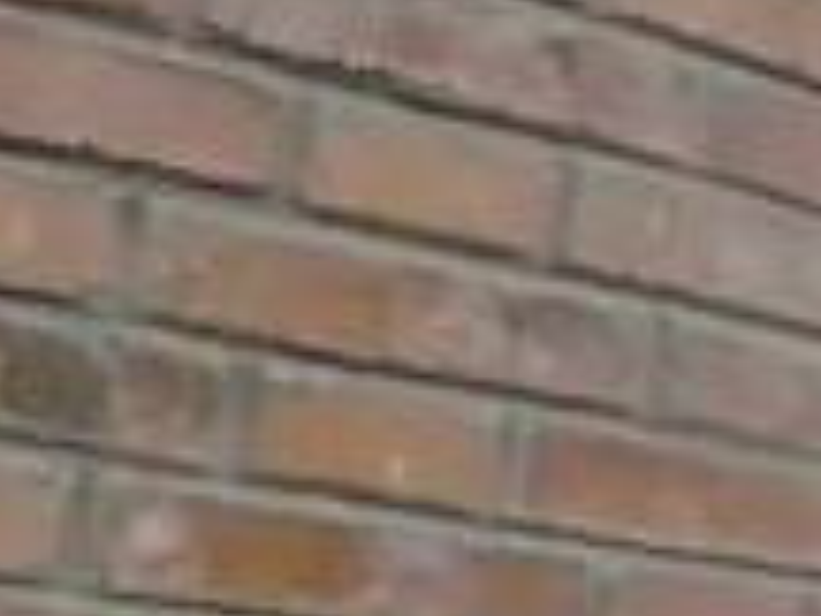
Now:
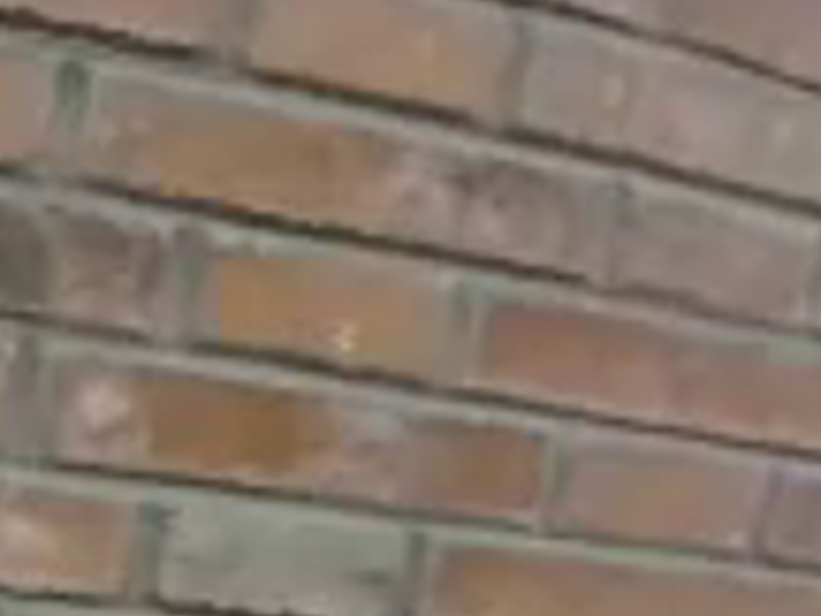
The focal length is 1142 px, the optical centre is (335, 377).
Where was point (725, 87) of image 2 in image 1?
[764, 221]
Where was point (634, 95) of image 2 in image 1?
[677, 230]
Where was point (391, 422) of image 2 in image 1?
[438, 551]
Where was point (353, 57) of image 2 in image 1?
[407, 194]
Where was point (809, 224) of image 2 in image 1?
out of view
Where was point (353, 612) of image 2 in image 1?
out of view
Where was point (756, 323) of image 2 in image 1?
[792, 450]
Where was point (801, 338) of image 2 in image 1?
out of view
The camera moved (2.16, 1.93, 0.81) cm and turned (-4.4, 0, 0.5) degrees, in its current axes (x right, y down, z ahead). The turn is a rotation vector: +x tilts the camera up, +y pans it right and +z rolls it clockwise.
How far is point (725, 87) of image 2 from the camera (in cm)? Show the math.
Same point in image 1: (764, 221)
Lens distortion: too large to triangulate
Depth by eye ≈ 51.0 cm
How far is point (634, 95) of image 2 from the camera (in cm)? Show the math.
Same point in image 1: (677, 230)
Lens distortion: too large to triangulate
Depth by eye ≈ 50.1 cm
